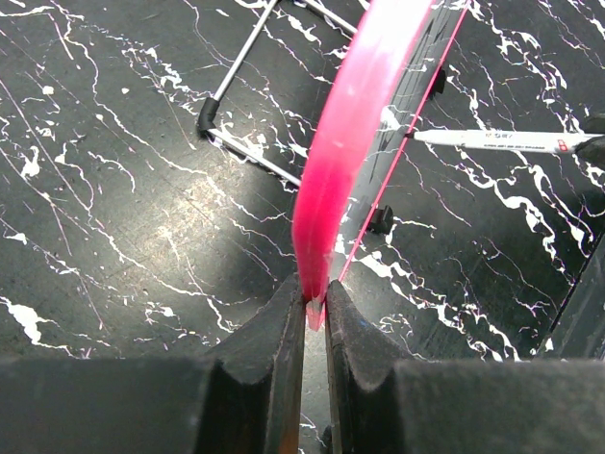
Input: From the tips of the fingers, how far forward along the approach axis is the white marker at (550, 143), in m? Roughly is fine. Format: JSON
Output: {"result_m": 0.09}
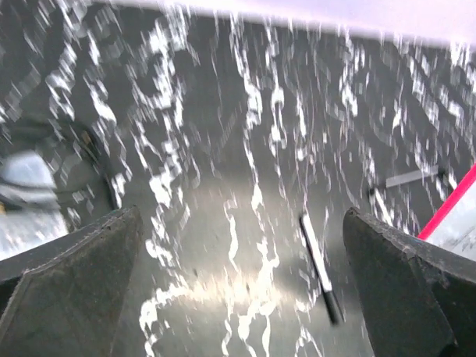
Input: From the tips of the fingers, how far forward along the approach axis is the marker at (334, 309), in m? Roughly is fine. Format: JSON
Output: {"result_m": 0.05}
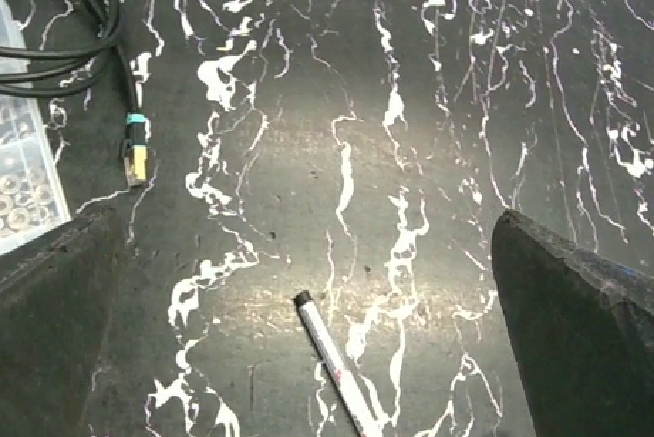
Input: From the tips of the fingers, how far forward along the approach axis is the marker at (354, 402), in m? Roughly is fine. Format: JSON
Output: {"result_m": 0.03}
